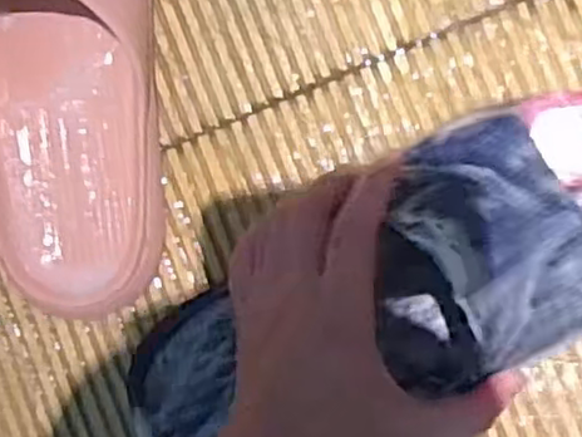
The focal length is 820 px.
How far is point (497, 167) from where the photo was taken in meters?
0.363

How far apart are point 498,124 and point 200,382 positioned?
18.5 cm

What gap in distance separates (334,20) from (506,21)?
0.082 metres

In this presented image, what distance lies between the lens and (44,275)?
39.9 cm

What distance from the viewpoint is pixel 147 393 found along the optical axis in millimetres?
391

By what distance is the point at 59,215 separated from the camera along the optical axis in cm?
40.2

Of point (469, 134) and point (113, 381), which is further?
point (113, 381)

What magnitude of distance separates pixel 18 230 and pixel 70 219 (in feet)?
0.087

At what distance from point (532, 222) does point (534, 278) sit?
0.024 metres

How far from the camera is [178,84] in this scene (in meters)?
0.413

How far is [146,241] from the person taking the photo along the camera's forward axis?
40.5 centimetres

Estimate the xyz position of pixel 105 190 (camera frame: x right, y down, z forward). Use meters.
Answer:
(-0.093, -0.014, 0.406)

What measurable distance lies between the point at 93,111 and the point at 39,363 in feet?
0.436

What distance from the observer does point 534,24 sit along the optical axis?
0.404 meters

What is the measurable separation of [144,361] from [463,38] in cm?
21.8

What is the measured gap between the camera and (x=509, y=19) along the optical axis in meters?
0.404

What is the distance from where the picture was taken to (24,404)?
419mm

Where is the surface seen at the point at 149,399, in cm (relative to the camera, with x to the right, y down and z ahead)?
(-6.8, 8.7, 39.2)

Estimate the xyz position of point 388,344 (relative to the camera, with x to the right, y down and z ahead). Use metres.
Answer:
(0.047, 0.061, 0.406)
